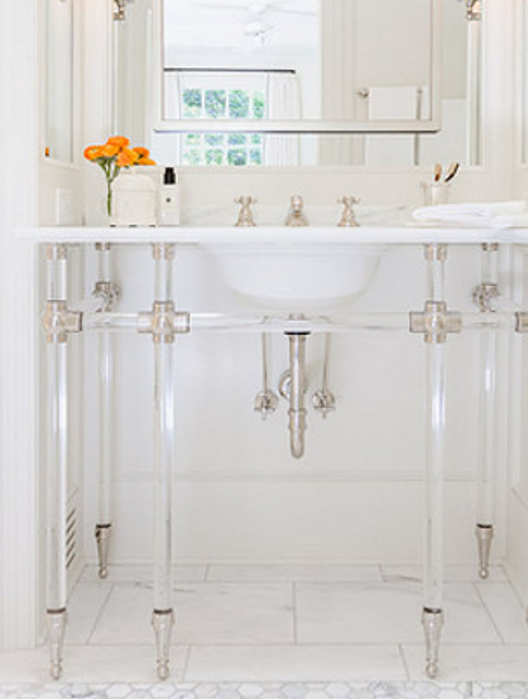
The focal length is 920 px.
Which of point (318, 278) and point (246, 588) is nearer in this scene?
point (318, 278)

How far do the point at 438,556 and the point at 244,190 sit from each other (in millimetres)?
1095

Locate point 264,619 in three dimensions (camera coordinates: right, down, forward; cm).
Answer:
(0, 64, 231)

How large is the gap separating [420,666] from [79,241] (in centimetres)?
117

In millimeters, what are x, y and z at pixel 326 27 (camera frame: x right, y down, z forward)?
(171, -880, 2420)

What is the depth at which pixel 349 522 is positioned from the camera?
2622 millimetres

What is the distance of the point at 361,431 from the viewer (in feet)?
8.53

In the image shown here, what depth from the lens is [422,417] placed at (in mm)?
2593

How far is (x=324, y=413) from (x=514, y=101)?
1.00m

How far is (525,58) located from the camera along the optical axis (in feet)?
7.70

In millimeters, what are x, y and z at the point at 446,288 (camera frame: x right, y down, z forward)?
(503, -171, 2506)

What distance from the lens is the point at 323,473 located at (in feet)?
8.57

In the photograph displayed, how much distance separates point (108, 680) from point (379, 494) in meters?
0.91

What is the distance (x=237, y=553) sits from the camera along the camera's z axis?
2.64m

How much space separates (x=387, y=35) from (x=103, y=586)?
5.44 ft

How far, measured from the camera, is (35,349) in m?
2.09

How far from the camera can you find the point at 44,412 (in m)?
2.18

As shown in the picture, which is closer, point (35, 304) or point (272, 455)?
point (35, 304)

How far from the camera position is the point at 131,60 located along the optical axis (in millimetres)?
2466

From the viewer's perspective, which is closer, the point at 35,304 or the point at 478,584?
the point at 35,304

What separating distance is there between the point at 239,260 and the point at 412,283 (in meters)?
0.70
